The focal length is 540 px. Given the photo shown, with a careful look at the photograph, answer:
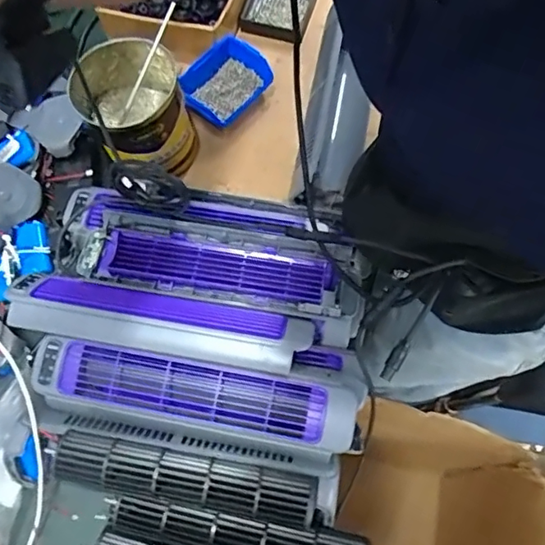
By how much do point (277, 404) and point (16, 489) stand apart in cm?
28.6

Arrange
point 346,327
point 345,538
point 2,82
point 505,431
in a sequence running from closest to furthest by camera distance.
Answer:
point 2,82
point 345,538
point 346,327
point 505,431

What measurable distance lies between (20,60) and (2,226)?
38.9cm

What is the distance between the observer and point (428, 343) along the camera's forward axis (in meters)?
0.61

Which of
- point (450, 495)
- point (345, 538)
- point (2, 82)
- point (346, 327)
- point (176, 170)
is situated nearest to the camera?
point (2, 82)

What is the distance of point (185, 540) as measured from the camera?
465 mm

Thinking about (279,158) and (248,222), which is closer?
(248,222)

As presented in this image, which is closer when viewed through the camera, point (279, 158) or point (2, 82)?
point (2, 82)

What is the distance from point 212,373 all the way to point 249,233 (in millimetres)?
158

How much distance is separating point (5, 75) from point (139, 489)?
1.110ft

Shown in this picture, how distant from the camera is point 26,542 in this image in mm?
536

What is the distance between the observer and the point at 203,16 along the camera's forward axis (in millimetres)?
717

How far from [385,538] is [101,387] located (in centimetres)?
88.7

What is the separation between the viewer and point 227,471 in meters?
0.47

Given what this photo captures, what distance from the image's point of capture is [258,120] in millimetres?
725

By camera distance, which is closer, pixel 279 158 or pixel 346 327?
pixel 346 327

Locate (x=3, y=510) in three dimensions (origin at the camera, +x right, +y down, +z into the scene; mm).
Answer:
(-270, 240, 547)

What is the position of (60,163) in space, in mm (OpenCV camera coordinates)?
(-261, -134, 668)

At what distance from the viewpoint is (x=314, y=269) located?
0.57m

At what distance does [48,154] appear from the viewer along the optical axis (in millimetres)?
684

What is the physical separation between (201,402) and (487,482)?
606 millimetres

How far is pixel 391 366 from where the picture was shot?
0.41 meters

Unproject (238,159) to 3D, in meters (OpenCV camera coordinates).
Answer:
(-0.044, -0.145, 0.698)
